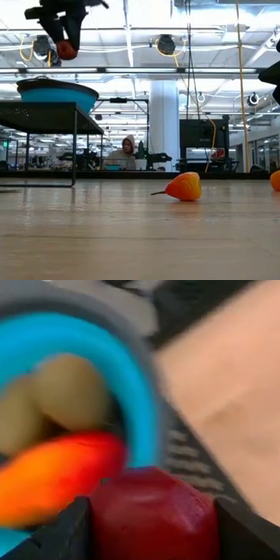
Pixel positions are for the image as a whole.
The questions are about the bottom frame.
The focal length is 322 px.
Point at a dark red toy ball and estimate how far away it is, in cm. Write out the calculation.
Location: (153, 541)
Endpoints: (93, 546), (218, 541)
Apparent size = sqrt((218 - 93)**2 + (546 - 541)**2) = 125 px
True size ~ 3.6 cm
Distance from the camera = focal length * true size / apparent size = 322 * 3.6 / 125 = 9.3 cm
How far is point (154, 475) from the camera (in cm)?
9.9
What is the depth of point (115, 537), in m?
0.088
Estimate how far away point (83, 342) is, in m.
0.237
